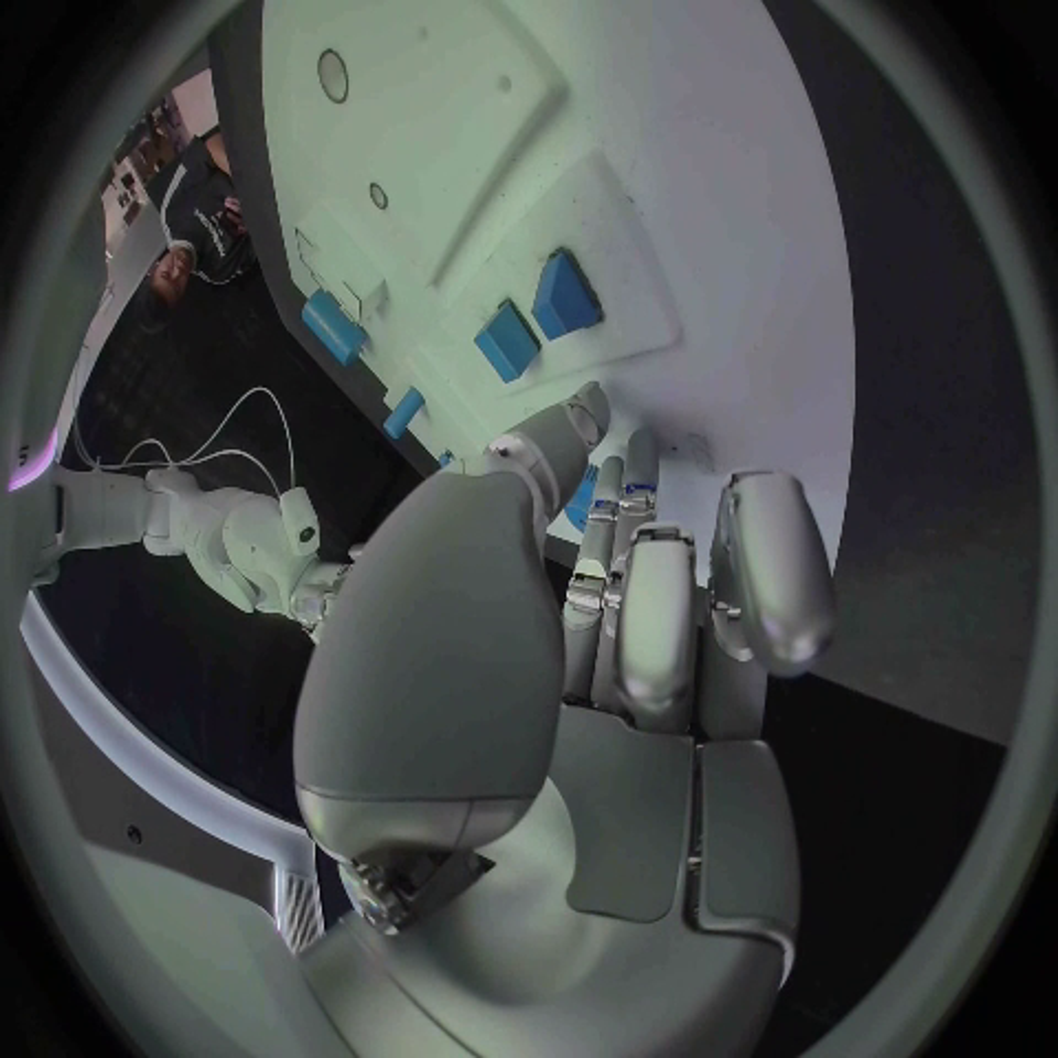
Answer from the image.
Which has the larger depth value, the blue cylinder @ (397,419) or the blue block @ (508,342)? blue cylinder
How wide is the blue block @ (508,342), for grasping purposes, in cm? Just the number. 1.9
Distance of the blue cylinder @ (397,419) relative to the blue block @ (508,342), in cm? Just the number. 15.3
